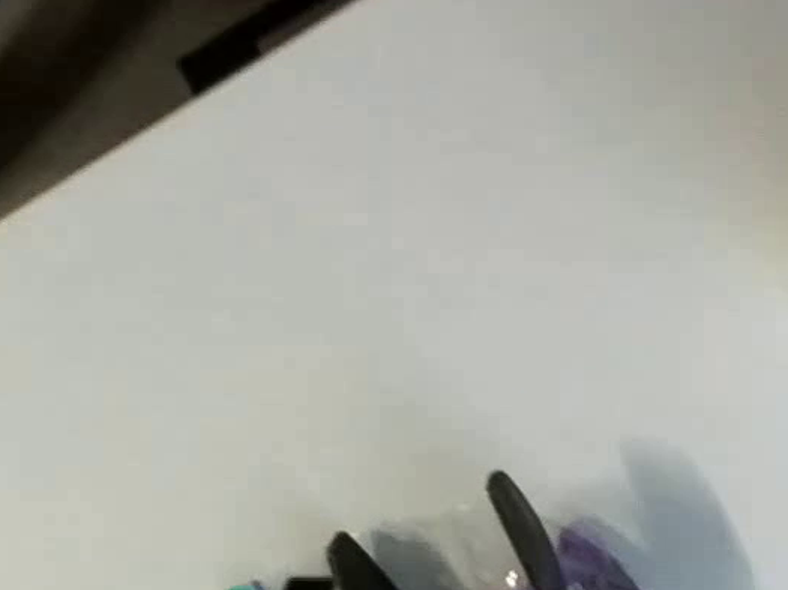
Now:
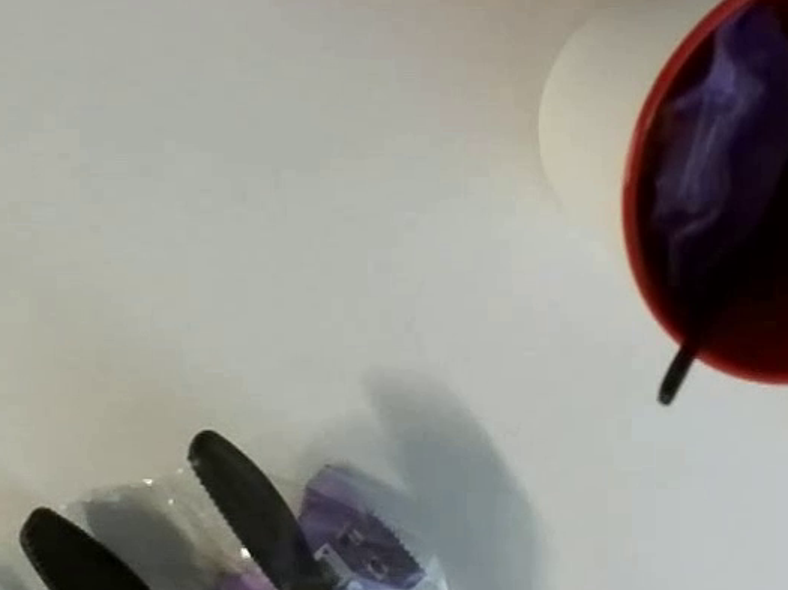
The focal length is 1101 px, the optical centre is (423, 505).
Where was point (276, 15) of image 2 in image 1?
[588, 146]
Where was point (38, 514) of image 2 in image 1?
[339, 536]
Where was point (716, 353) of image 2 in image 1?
out of view
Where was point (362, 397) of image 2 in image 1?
[619, 462]
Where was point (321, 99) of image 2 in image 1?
[615, 213]
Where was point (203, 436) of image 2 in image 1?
[496, 474]
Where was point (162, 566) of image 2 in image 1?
out of view
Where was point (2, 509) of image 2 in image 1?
[310, 531]
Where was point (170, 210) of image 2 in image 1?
[482, 294]
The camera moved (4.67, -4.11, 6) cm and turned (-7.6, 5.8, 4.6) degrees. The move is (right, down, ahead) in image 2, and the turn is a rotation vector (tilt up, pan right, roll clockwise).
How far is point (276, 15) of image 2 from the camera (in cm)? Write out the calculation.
Same point in image 1: (588, 146)
Lens distortion: small
Corrected for the turn = (588, 146) rotated by (7.6, -5.8, -4.6) degrees = (445, -28)
Shift in x = 445 - 276 = 169 px
Pixels from centre = 445 - 423 = 22 px
Depth = (focal length * move right - pixels from centre * move ahead) / shift = (1101 * 4.67 - 22 * 6) / 169 = (5141.67 - 132) / 169 = 5009.67 / 169 = 29.6 cm
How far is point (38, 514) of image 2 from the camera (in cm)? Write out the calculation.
Same point in image 1: (339, 536)
Lens distortion: small
Corrected for the turn = (339, 536) rotated by (7.6, -5.8, -4.6) degrees = (222, 400)
Shift in x = 222 - 38 = 184 px
Pixels from centre = 222 - 423 = -201 px
Depth = (focal length * move right - pixels from centre * move ahead) / shift = (1101 * 4.67 - (-201) * 6) / 184 = (5141.67 - (-1206)) / 184 = 6347.67 / 184 = 34.5 cm
